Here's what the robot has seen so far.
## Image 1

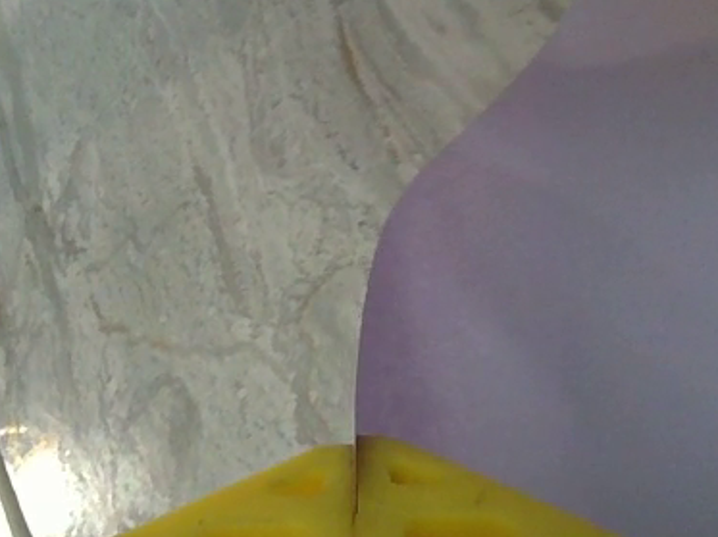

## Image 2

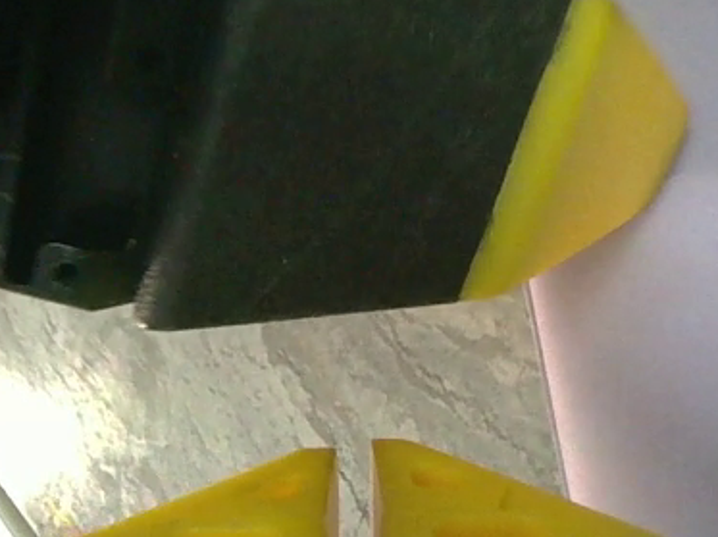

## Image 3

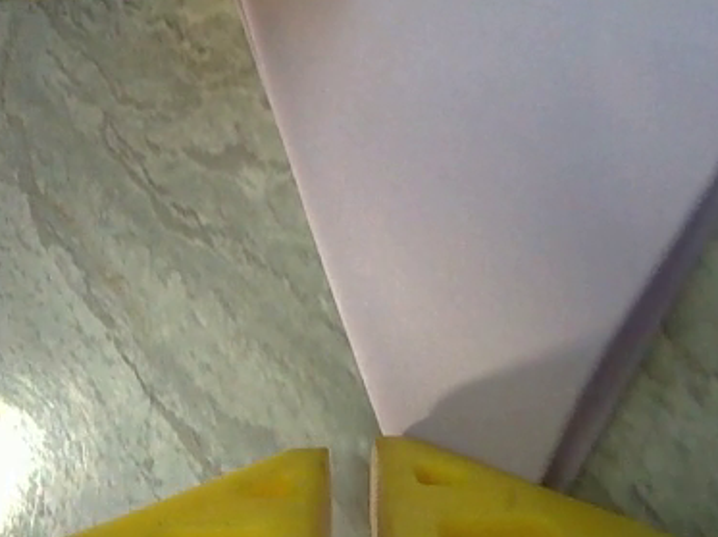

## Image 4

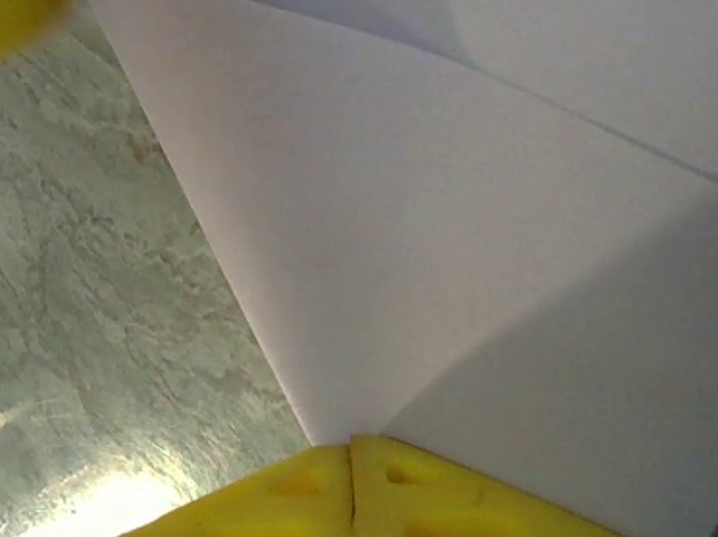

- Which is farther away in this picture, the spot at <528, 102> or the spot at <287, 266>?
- The spot at <287, 266> lies farther out.
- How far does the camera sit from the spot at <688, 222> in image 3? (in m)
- Somewhere near 0.069 metres.
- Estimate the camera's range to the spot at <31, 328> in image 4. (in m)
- Approximately 0.155 metres.
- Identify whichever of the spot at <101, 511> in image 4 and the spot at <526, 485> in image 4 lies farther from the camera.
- The spot at <101, 511> in image 4, I'd say.
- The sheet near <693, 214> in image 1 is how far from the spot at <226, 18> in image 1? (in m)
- I get 0.136 metres.
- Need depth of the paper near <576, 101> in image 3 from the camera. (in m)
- Roughly 0.072 metres from the viewpoint.
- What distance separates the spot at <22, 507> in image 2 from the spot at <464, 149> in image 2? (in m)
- The distance is about 0.209 metres.
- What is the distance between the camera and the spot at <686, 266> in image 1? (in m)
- It's about 0.116 metres away.
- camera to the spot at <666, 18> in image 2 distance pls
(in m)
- Close to 0.102 metres.
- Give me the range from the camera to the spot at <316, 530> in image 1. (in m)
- It's roughly 0.072 metres from the lens.
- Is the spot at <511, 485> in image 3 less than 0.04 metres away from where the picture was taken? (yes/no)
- No
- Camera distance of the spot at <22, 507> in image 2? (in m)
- The camera is 0.231 metres from the spot at <22, 507> in image 2.
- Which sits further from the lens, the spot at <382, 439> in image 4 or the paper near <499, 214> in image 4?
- The farther one is the spot at <382, 439> in image 4.
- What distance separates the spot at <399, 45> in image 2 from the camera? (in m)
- Estimated at 0.069 metres.
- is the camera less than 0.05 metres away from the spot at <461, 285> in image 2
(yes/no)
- No
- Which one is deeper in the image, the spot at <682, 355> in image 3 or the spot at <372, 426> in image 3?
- I think the spot at <372, 426> in image 3.
